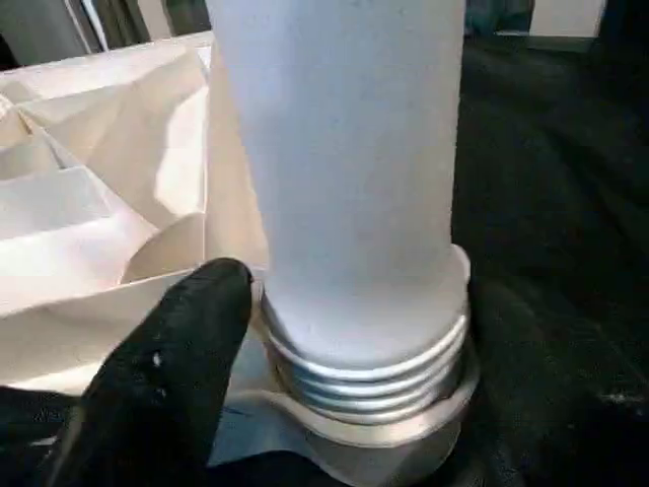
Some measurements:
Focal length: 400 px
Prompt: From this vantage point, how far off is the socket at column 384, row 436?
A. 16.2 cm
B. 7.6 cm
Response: B. 7.6 cm

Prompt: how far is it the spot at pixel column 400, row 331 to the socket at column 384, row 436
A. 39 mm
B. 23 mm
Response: B. 23 mm

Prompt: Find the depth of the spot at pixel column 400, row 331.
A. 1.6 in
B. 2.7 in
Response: B. 2.7 in

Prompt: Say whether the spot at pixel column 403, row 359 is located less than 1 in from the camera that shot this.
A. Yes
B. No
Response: B. No

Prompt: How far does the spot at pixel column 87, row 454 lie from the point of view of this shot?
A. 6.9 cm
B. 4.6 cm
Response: B. 4.6 cm

